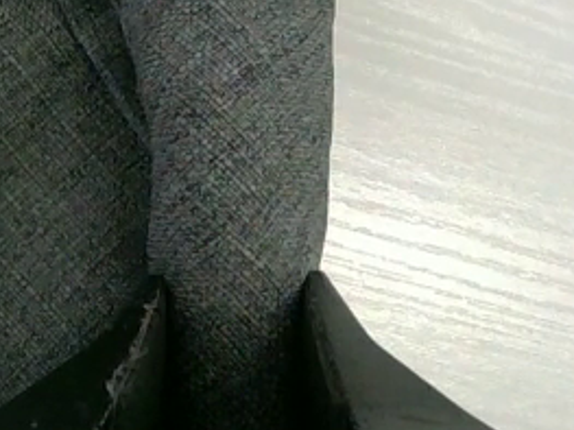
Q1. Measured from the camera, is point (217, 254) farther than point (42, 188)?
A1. Nope.

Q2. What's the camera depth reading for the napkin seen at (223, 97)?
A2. 13.4 centimeters.

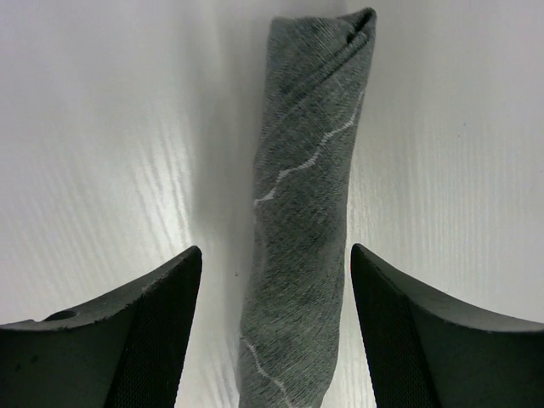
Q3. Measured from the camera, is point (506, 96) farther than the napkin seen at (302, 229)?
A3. Yep.

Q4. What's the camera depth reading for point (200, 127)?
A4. 16.4 centimeters.

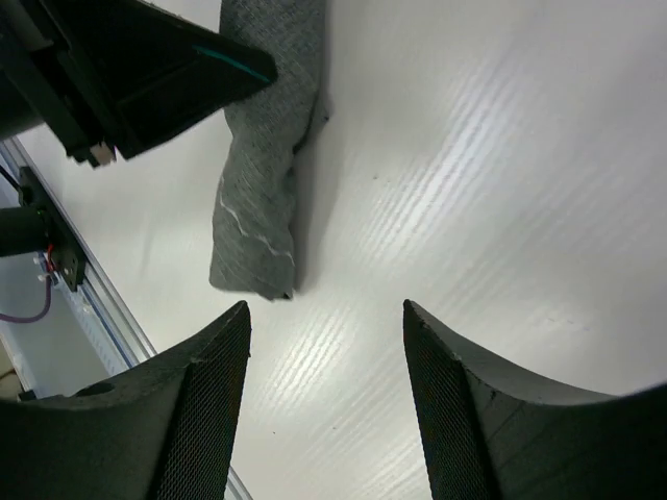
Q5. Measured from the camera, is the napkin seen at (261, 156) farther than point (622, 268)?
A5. Yep.

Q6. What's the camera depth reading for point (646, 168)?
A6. 14.5 centimeters.

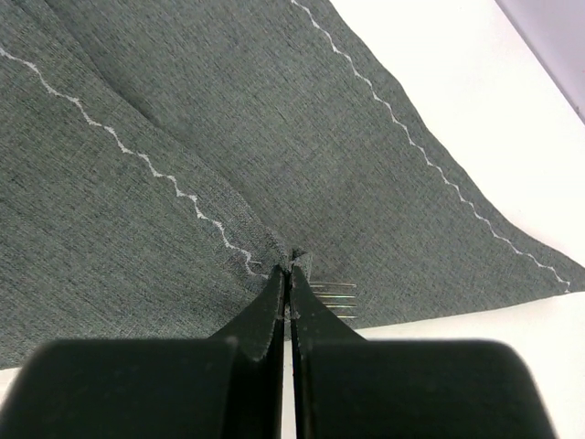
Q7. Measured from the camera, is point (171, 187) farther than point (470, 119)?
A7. Nope.

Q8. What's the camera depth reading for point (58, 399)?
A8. 3.1 centimeters.

